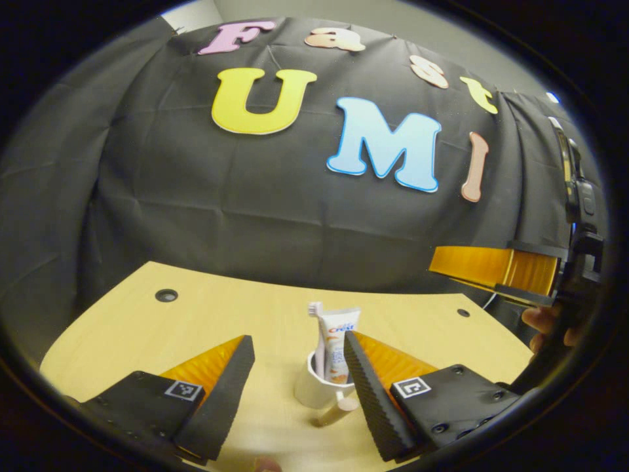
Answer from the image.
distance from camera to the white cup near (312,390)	18.6 centimetres
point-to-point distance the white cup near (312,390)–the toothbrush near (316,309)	11.9 centimetres
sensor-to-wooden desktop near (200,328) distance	32.1 centimetres
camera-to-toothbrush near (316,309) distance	22.9 centimetres
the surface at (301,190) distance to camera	63.9 centimetres
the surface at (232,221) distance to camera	63.6 centimetres
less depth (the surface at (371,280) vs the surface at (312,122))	the surface at (312,122)
